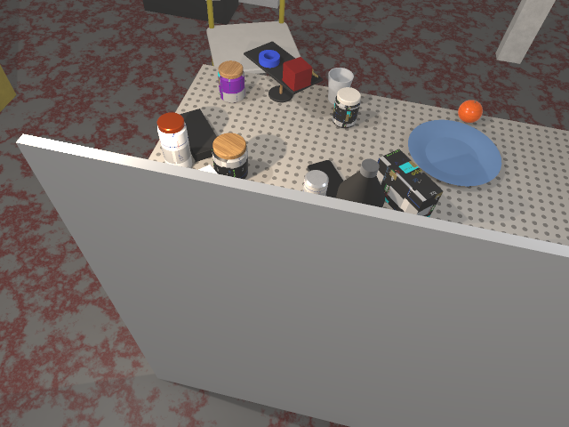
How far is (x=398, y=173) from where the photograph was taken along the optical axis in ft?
3.347

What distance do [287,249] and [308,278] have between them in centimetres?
9.6

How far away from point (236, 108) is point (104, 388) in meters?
1.154

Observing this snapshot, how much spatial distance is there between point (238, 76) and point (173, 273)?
2.000 feet

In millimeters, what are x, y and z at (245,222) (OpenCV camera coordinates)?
(-63, 15, 708)

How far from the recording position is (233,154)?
3.352ft

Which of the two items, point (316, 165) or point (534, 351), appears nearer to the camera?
point (534, 351)

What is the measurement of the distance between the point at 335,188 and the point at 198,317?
1.544 ft

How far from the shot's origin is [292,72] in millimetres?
1137

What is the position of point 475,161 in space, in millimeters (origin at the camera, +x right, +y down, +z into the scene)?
(525, -143, 1194)

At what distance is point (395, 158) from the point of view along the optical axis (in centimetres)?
104.8

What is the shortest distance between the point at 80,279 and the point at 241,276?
1.317 metres

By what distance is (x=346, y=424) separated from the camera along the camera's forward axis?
158.4 centimetres

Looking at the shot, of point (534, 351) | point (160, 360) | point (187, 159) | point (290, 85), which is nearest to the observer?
point (534, 351)

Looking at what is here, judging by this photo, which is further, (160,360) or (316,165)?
(160,360)

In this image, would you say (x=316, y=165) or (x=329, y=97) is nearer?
(x=316, y=165)

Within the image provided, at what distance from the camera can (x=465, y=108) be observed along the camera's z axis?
1.257 m

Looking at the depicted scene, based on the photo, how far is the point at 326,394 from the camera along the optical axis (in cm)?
134.7

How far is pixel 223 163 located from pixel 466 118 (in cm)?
73.1

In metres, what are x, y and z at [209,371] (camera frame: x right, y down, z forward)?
(-0.248, 0.521, 1.432)

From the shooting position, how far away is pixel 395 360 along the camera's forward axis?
1.020 m

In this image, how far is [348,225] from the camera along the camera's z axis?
2.145 feet

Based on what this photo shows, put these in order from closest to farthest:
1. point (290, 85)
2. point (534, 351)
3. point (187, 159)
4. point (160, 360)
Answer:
point (534, 351) → point (187, 159) → point (290, 85) → point (160, 360)
